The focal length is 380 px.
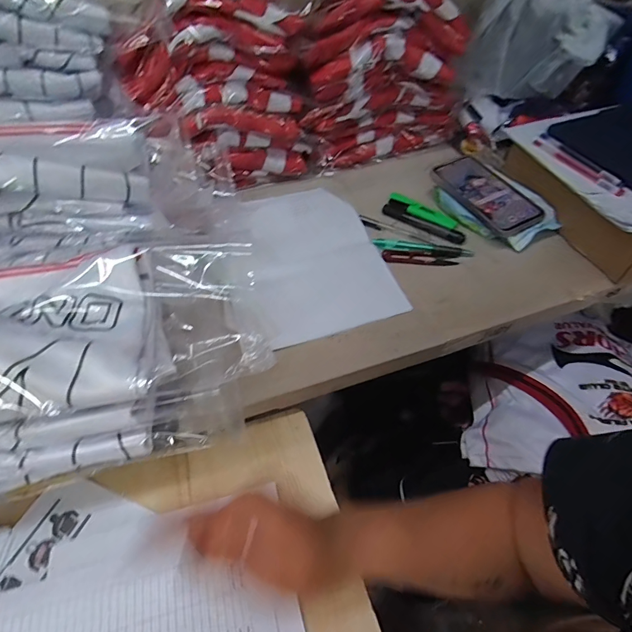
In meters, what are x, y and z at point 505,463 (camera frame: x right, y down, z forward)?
(0.292, 0.227, 0.582)

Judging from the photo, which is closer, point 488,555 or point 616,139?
point 488,555

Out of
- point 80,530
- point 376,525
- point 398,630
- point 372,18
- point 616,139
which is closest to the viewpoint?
point 376,525

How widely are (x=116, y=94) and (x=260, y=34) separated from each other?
202 millimetres

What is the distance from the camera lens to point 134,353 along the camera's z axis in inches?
12.60

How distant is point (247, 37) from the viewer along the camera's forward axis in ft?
1.635

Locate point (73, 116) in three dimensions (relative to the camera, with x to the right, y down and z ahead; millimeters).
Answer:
(-313, -257, 487)

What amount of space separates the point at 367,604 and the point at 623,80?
93.8 centimetres

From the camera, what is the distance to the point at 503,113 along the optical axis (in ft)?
2.114

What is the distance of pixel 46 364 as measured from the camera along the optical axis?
0.297 m

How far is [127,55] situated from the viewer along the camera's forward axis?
1.538 feet

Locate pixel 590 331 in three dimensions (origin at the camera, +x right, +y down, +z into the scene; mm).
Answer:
(455, 25, 625)

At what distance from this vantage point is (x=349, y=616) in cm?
33.6

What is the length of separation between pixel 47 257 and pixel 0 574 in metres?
0.311

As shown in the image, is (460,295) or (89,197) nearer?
(89,197)

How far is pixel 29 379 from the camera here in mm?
286

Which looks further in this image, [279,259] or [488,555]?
[279,259]

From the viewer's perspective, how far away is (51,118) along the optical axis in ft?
1.585

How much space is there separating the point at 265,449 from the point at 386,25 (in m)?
0.598

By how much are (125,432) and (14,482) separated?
0.101 meters

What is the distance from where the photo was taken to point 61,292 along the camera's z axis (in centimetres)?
36.2

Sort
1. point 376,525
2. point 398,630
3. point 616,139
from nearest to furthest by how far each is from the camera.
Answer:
point 376,525 < point 398,630 < point 616,139

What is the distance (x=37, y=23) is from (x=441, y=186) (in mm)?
547
